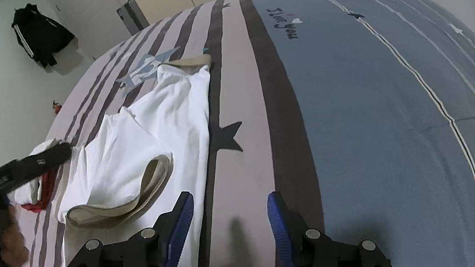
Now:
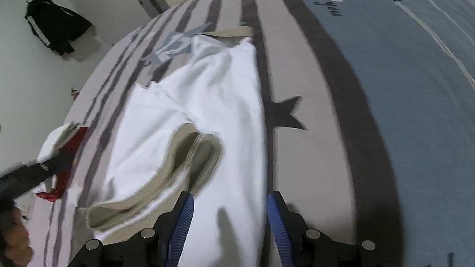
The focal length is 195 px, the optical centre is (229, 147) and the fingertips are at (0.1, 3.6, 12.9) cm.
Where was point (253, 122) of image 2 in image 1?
[200, 145]
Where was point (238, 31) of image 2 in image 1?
[198, 60]
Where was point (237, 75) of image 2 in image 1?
[193, 102]
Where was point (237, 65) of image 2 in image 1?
[194, 93]
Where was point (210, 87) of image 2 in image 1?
[168, 114]
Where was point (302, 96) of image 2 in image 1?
[244, 121]
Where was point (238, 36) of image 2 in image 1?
[198, 65]
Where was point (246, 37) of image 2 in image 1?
[204, 65]
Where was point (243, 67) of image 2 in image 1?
[199, 95]
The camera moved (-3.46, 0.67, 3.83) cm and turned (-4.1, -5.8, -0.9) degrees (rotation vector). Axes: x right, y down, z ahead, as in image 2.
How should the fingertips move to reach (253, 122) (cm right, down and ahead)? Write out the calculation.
Match in image 1: (200, 145)
Lens distortion: small
Corrected for the turn = (200, 145) rotated by (4.1, 5.8, 0.9) degrees = (220, 131)
Disparity in x = 220 − 253 = -33 px
Pixels from centre = 220 − 229 = -9 px
Depth = (focal length × move right − pixels from centre × move ahead) ÷ disparity = (195 × (-3.46) − (-9) × 3.83) ÷ (-33) = (-674.7 − (-34.47)) ÷ (-33) = -640.23 ÷ (-33) = 19.4 cm
Right of the camera = (x − centre x) × depth ÷ focal length = (253 − 229) × 19.4 ÷ 195 = 2.4 cm
Down from the camera = (y − centre y) × depth ÷ focal length = (122 − 147) × 19.4 ÷ 195 = -2.5 cm
From the fingertips = (right, down, depth) − fingertips = (2.4, -2.5, 19.4) − (0.1, 3.6, 12.9) = (2.3, -6.1, 6.5) cm
Between the fingers? no
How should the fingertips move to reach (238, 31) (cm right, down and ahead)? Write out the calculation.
Match in image 1: (198, 60)
Lens distortion: too large to triangulate
Depth by eye ≈ 27.1 cm
Right of the camera ≈ 1.3 cm
Down from the camera ≈ -18.3 cm
From the fingertips = (right, down, depth) − fingertips = (1.3, -18.3, 27.1) − (0.1, 3.6, 12.9) = (1.2, -21.9, 14.2) cm
Between the fingers? no
